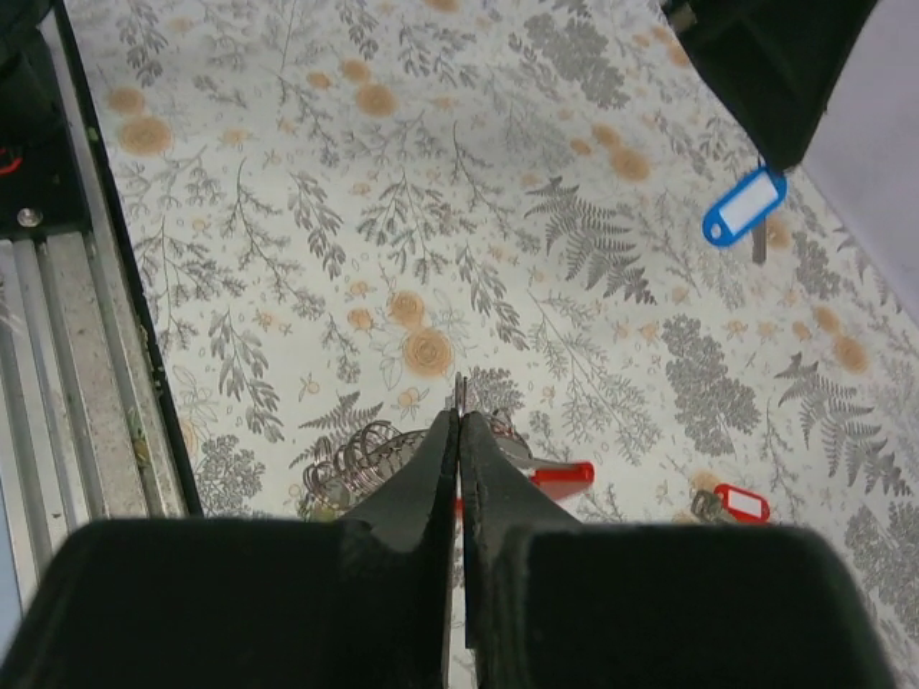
**Question:** In a camera coordinate system whose z axis points into the scene, would the red tag at (744,505) sit at a lower z than the blue tag at (761,193)?
**Answer:** no

**Question:** A crop window starts centred on the image; to bring it closer to the blue tag at (761,193), should it slide left or right?
**Answer:** right

**Question:** Suppose the red tag at (744,505) and the blue tag at (761,193) were shifted, keeping their distances from the camera, so it looked straight through both. Which would be in front, the blue tag at (761,193) or the red tag at (744,505)?
**Answer:** the blue tag

**Question:** Once the picture is rotated 180 degrees, which would have the smaller top-origin y pixel value, the blue tag at (761,193) or the red tag at (744,505)?
**Answer:** the red tag

